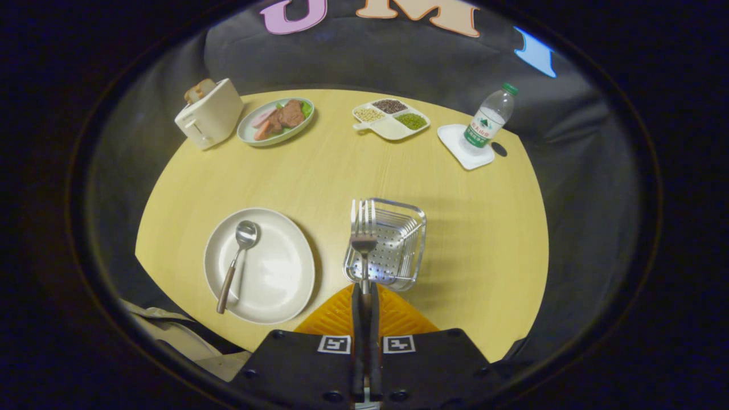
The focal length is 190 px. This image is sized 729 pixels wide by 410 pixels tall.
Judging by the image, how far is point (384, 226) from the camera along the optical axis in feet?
0.968

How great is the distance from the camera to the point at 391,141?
14.87 inches

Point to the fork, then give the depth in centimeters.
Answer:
(363, 236), 16.1 centimeters

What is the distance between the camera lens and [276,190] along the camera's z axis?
325 millimetres

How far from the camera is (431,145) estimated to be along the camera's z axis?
38.0cm

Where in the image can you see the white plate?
(279, 285)

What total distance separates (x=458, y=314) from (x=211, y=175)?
2.075 ft

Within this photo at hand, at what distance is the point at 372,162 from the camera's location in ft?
1.167

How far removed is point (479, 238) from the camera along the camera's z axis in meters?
0.308

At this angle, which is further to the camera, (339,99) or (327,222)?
(339,99)

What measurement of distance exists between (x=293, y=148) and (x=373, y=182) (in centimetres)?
19.8

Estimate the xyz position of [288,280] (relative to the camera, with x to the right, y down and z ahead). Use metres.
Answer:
(-0.125, 0.122, 0.255)

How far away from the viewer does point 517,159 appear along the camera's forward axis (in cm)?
38.6

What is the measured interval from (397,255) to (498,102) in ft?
1.194

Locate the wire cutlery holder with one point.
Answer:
(398, 245)

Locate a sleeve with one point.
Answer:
(171,330)

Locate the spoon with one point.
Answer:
[236,259]

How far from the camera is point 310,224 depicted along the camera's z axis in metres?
0.304

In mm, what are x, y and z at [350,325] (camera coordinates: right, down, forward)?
(-10, 70, 83)

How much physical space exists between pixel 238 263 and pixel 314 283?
0.465 feet

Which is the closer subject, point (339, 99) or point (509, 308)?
point (509, 308)

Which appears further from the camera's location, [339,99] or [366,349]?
[339,99]
